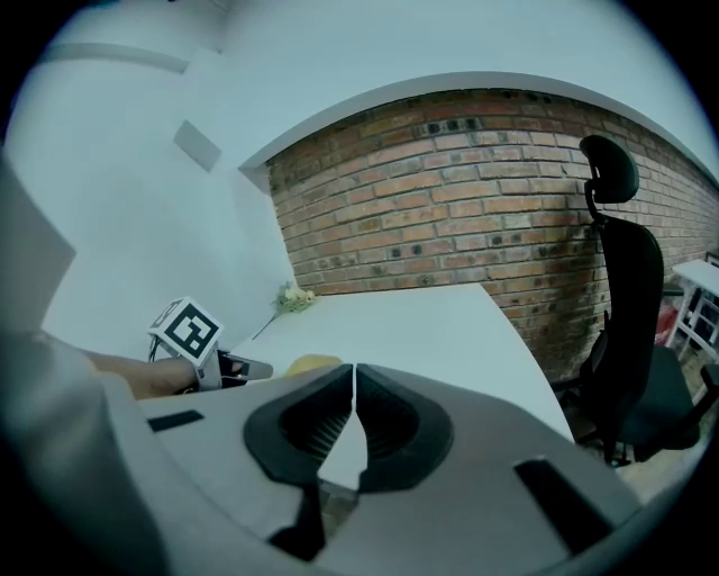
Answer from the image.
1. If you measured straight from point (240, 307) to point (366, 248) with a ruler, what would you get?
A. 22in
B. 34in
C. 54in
A.
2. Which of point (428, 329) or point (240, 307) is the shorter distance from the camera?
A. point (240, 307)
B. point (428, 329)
B.
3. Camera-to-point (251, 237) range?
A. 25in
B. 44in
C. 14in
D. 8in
A.
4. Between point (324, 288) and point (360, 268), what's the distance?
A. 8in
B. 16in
A.
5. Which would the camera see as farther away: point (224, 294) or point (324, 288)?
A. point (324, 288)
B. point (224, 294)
A.
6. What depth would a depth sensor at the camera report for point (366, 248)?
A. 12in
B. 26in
B.
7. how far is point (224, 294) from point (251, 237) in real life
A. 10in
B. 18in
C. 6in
A.
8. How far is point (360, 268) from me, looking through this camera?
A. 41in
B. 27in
B.
